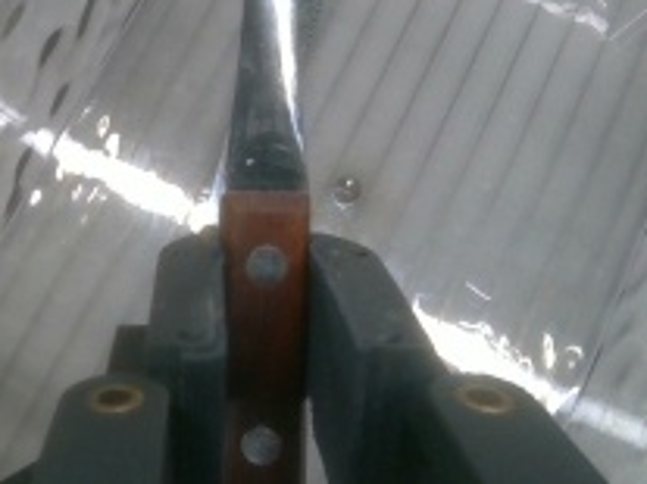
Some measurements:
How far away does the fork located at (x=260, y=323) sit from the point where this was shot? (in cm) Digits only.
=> 9
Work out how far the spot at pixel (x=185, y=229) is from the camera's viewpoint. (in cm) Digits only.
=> 18
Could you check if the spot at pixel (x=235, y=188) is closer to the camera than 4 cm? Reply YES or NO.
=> NO.
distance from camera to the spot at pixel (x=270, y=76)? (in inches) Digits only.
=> 3
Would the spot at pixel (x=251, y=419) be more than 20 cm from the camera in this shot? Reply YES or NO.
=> NO.
